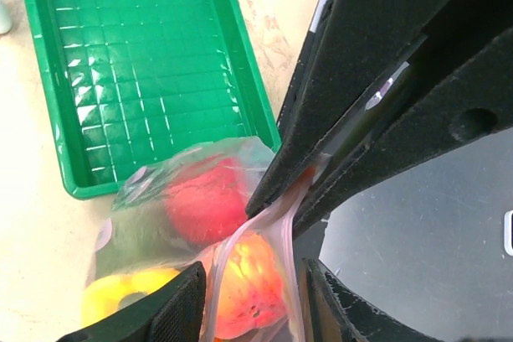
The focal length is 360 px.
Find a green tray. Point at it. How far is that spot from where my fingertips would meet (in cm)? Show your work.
Where the fingertips would meet: at (258, 263), depth ≈ 14.8 cm
Green tray: at (152, 80), depth ≈ 47.8 cm
Forward = object depth − fingertip depth = 47.8 − 14.8 = 33.0 cm
Right of the fingertips ≈ -15.9 cm
Down from the fingertips ≈ -19.0 cm
Straight-line distance = √(forward² + right² + down²) = √(33.0² + (-15.9)² + (-19.0)²) = 41.3 cm
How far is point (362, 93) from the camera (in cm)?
8.3
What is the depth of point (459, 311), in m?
0.540
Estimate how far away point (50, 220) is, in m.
0.408
